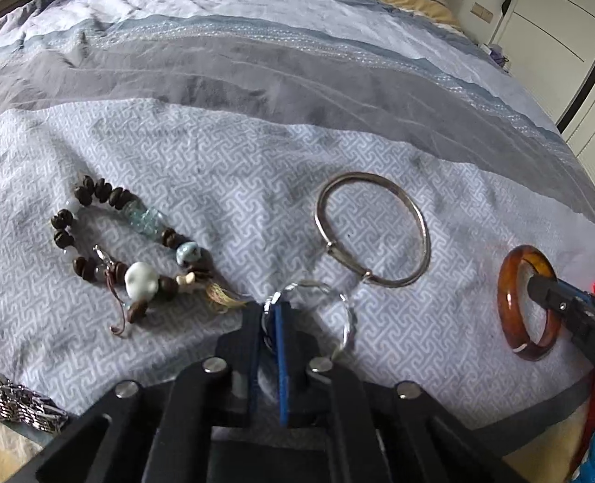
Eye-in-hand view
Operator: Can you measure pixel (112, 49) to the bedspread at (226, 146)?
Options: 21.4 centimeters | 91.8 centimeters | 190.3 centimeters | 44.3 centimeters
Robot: 21.4 centimeters
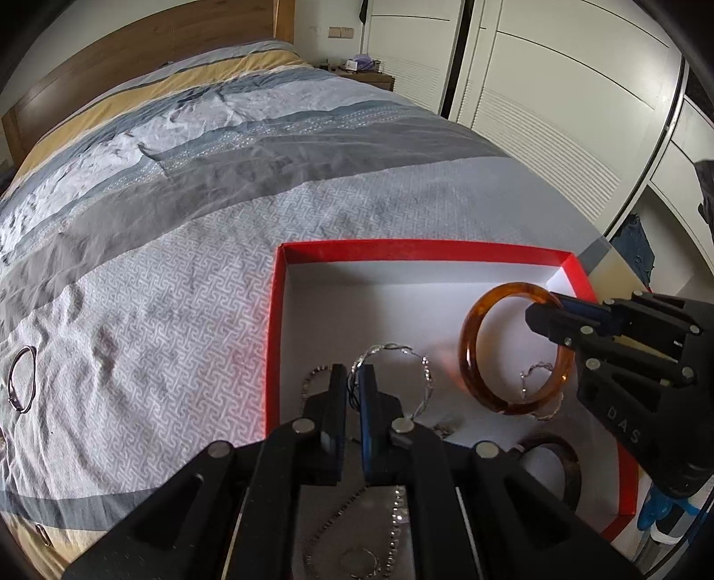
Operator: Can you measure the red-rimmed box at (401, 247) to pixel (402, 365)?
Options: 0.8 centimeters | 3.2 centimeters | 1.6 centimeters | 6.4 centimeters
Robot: 6.4 centimeters
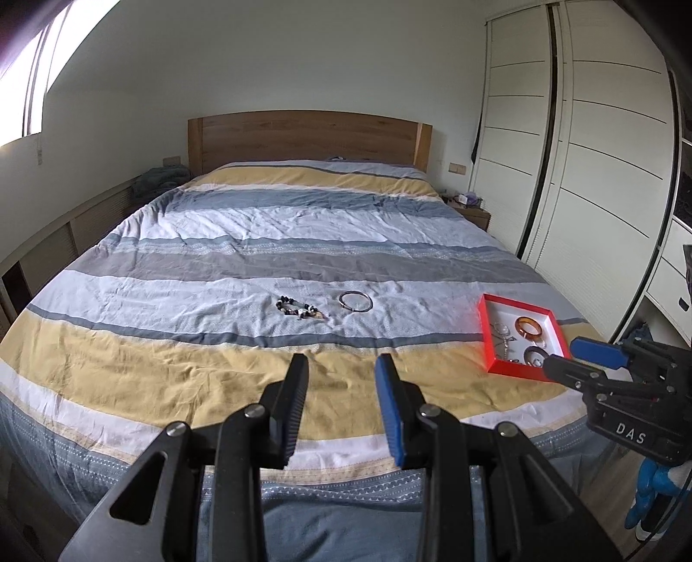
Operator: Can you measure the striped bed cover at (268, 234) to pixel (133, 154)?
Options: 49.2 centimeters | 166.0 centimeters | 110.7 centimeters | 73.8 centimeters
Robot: 166.0 centimeters
